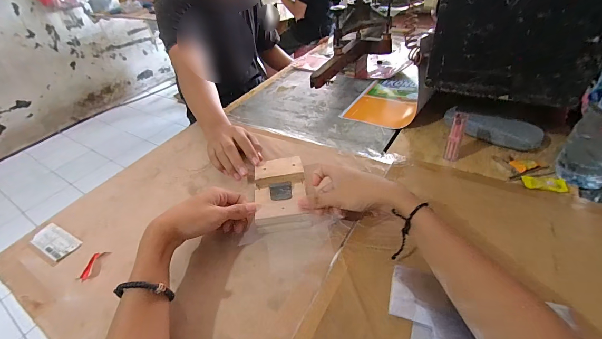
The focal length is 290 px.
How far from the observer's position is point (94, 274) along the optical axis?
405 millimetres

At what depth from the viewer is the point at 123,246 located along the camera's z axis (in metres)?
0.437

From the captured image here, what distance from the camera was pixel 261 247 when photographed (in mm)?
404

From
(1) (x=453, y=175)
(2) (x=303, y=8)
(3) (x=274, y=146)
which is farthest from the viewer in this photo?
(2) (x=303, y=8)

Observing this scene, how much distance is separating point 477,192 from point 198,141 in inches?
20.95

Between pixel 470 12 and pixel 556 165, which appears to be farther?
pixel 556 165

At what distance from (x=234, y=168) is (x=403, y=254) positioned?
0.930ft

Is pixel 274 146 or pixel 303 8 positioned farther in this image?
pixel 303 8

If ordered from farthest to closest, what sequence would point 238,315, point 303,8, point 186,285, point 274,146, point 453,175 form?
1. point 303,8
2. point 274,146
3. point 453,175
4. point 186,285
5. point 238,315

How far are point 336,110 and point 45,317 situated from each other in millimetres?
604

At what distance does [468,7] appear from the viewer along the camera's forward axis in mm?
398

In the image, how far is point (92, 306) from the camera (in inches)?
14.67

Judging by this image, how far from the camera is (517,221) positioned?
38.9cm

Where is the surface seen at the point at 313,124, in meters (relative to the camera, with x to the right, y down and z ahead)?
(0.028, -0.098, 0.647)

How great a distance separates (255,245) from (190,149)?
1.009 ft

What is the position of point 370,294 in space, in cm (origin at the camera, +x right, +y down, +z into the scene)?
(8.0, 14.4, 34.1)

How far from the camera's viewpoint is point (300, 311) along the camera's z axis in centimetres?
33.5

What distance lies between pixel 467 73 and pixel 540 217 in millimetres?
226

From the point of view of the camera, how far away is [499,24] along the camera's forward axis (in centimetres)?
39.4

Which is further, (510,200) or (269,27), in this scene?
(269,27)

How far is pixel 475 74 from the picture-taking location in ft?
1.446

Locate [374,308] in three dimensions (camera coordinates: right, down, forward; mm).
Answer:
(82, 155, 329)

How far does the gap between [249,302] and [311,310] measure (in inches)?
2.94
